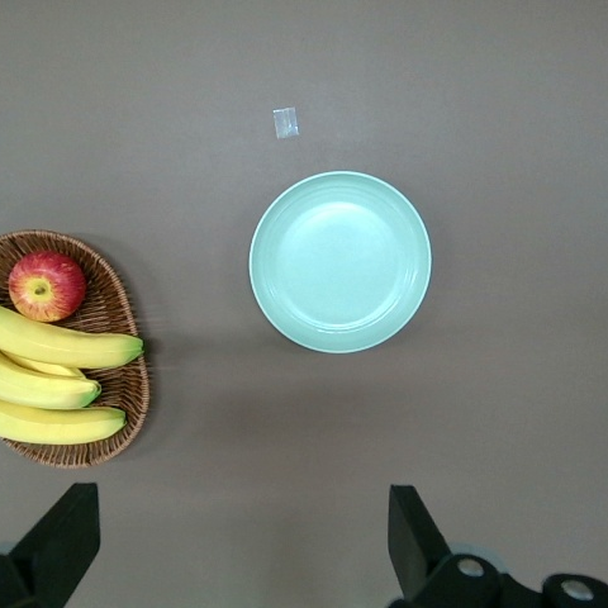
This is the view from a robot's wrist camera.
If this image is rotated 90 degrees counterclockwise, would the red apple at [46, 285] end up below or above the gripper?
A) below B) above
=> A
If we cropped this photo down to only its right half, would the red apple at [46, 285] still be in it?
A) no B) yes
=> A
